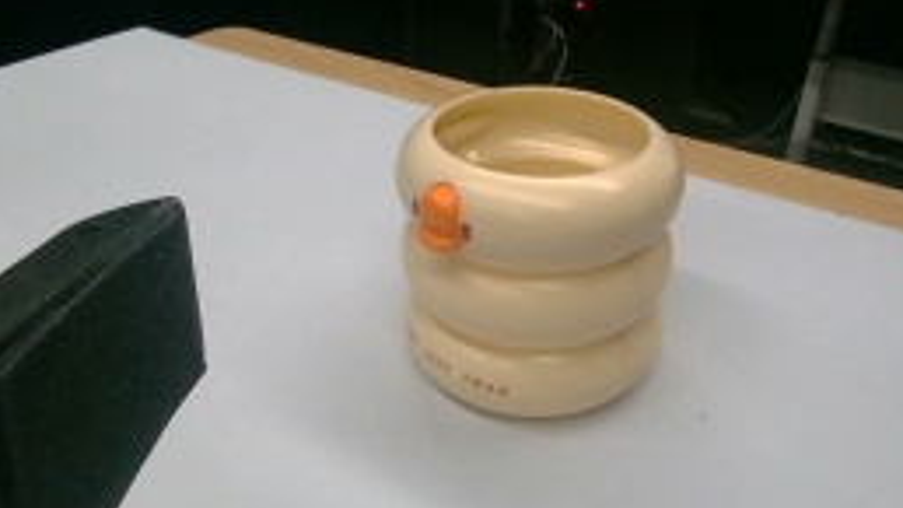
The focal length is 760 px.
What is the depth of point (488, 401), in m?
0.27
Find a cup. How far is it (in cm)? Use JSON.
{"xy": [537, 250], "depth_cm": 23.9}
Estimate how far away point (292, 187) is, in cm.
43.5
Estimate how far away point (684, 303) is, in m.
0.35
